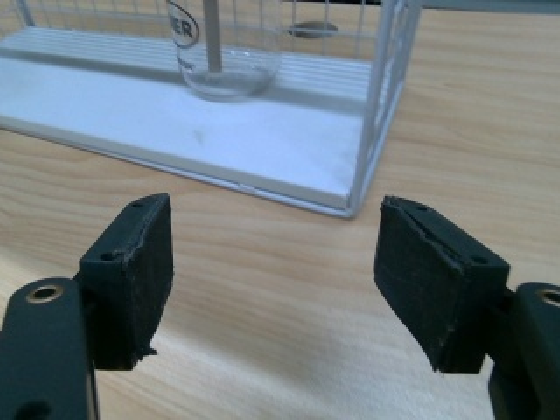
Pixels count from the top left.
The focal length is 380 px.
Question: Between the surface at 324,62 and the surface at 419,245, which is further from where the shot was taken?
A) the surface at 419,245 B) the surface at 324,62
Answer: B) the surface at 324,62

Question: Measured from the camera, is the surface at 228,160 farther than the surface at 391,279?
A) Yes B) No
Answer: A) Yes

Question: From the camera's point of view, how much farther is the surface at 513,172 than the surface at 545,289?
A) 0.082 m B) 0.153 m
Answer: B) 0.153 m

Question: Give the depth of the surface at 265,231 relative to the camera.
A) 0.869 m B) 0.195 m C) 0.411 m
Answer: B) 0.195 m

